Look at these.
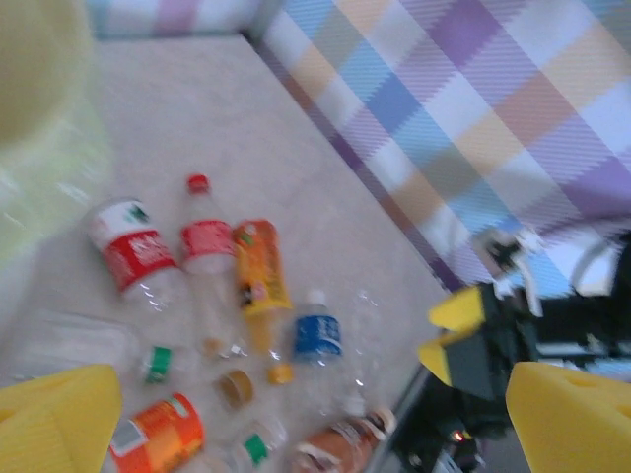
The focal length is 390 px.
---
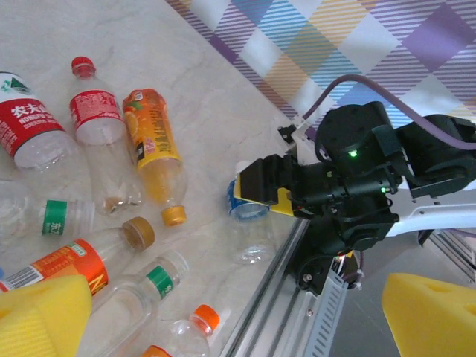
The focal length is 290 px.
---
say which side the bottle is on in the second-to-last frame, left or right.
left
